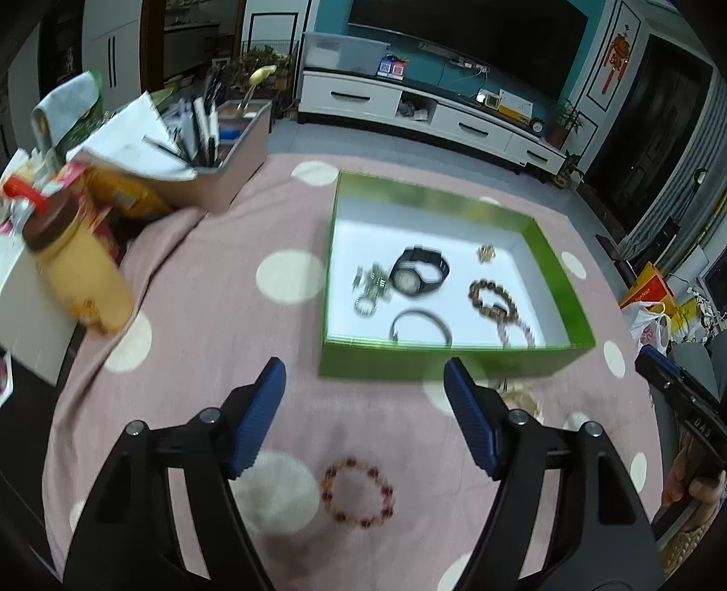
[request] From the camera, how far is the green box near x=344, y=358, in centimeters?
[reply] 18.6 cm.
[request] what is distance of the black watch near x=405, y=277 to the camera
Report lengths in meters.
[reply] 0.280 m.
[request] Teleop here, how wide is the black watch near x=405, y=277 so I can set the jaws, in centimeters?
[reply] 5.6 cm.
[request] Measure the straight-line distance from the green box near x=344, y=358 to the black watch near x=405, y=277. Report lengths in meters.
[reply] 0.123 m.
